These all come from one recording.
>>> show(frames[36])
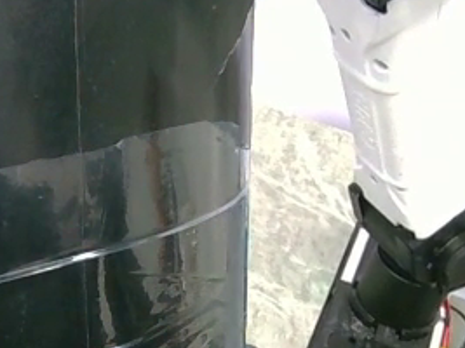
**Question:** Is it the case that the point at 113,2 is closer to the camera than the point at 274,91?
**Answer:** yes

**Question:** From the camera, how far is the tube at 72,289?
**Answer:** About 9.0 cm.

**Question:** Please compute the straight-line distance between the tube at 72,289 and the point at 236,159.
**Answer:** The distance is about 3.3 cm.

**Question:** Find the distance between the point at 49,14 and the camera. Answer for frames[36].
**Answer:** 8.4 cm or so.

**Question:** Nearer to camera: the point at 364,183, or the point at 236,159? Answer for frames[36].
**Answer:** Pretty sure it's the point at 236,159.

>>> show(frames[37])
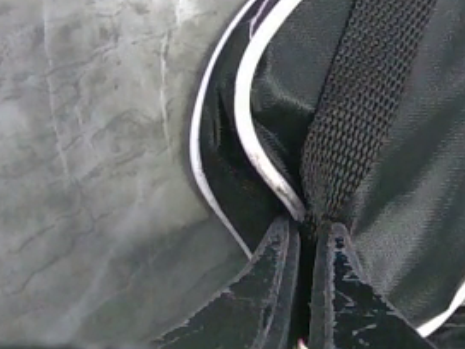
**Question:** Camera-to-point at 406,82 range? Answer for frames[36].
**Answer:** Estimated at 35.6 cm.

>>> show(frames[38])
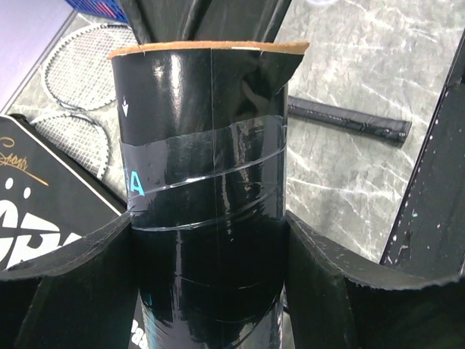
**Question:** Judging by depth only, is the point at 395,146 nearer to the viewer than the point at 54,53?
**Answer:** yes

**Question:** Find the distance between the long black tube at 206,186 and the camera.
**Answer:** I'd estimate 9.3 cm.

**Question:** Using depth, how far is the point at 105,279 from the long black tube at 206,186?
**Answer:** Somewhere around 4.2 cm.

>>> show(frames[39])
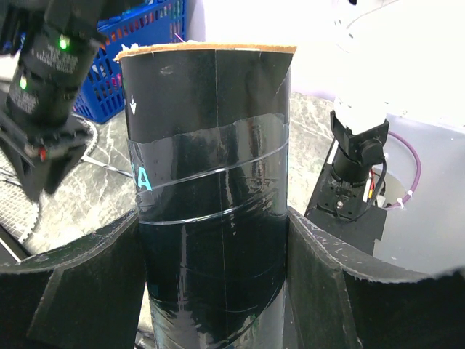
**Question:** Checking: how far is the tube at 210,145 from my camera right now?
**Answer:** Roughly 9.0 cm.

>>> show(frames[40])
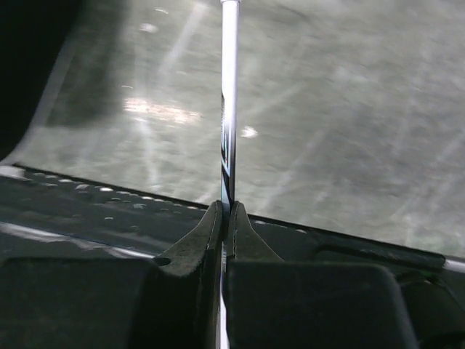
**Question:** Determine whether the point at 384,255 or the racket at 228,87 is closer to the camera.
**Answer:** The racket at 228,87 sits closer.

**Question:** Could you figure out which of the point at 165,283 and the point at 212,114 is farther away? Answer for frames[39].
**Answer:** The point at 165,283 sits farther back.

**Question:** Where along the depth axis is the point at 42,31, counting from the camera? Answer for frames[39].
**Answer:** About 24.1 cm from the camera.

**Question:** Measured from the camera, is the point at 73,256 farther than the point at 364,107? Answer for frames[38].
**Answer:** no

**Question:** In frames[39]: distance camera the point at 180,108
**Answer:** Roughly 8.6 cm from the viewpoint.

